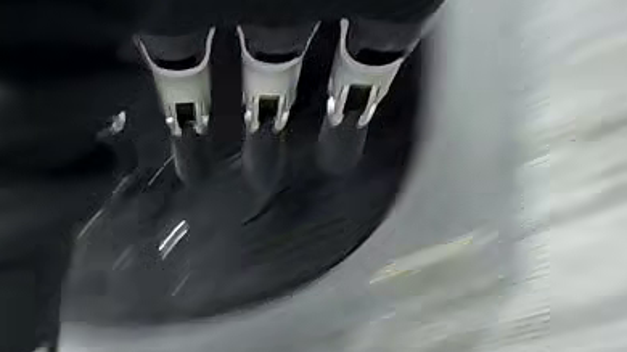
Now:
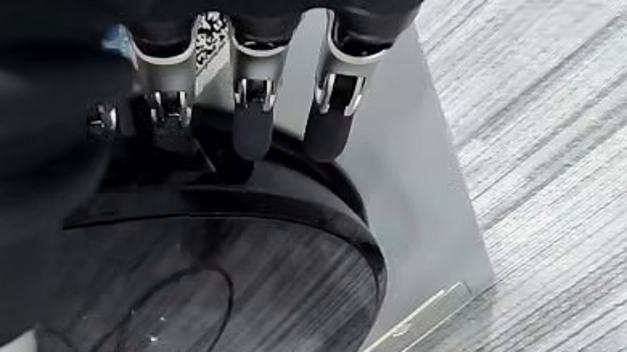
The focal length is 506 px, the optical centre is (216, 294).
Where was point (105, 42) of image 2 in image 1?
on the gripper
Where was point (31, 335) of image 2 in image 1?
on the gripper
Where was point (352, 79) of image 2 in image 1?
on the gripper
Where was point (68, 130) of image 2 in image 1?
on the gripper
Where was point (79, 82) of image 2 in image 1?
on the gripper
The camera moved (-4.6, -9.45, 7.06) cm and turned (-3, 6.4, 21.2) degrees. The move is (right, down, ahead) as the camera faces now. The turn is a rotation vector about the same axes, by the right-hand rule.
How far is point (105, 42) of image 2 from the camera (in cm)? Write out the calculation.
Same point in image 1: it moves with the camera, so can't triangulate
Depth ≈ 6.2 cm
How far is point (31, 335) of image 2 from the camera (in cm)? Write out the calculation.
Same point in image 1: it moves with the camera, so can't triangulate
Depth ≈ 7.7 cm
